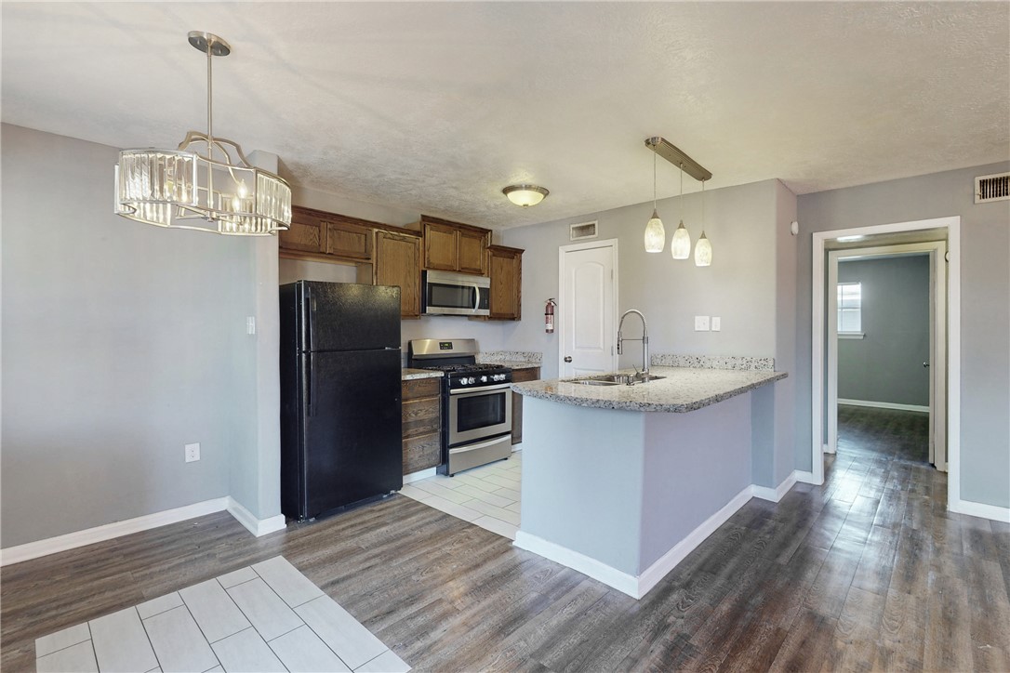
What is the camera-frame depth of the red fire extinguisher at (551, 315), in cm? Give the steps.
Opposite edges: (551, 298), (548, 333)
True size across the line of sight ≈ 37.9 cm
Size in pixels = √((551 - 548)² + (333 - 298)²) = 35 px
Focal length ≈ 450 px
Distance from the camera = focal length × true size / size in pixels = 450 × 37.9 / 35 = 487.3 cm
